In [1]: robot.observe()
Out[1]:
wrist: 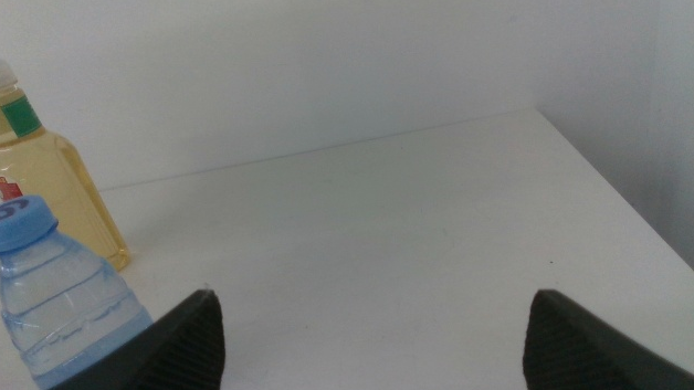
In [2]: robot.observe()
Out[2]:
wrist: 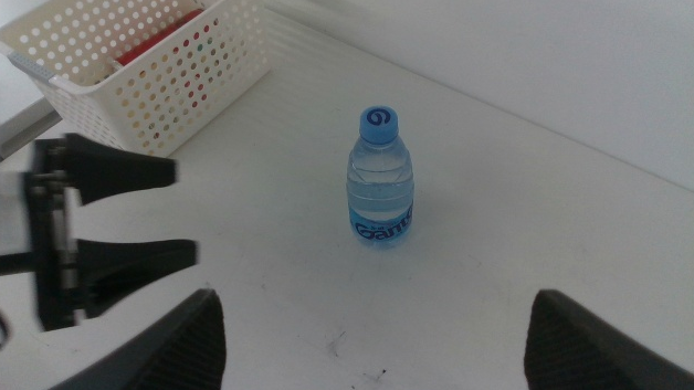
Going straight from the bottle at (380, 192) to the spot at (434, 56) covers 286 millimetres.
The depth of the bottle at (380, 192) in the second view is 450 millimetres.
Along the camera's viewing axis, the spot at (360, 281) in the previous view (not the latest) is 397 millimetres out.
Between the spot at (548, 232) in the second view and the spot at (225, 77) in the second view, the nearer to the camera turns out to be the spot at (548, 232) in the second view.
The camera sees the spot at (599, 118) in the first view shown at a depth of 641 millimetres.
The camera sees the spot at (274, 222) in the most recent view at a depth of 545 millimetres.
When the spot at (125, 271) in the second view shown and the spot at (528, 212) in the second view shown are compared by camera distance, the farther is the spot at (528, 212) in the second view shown.
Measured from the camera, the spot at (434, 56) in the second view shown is 657 millimetres away.
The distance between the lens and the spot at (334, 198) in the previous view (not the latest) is 526 millimetres.
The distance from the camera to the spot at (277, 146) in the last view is 616 millimetres.
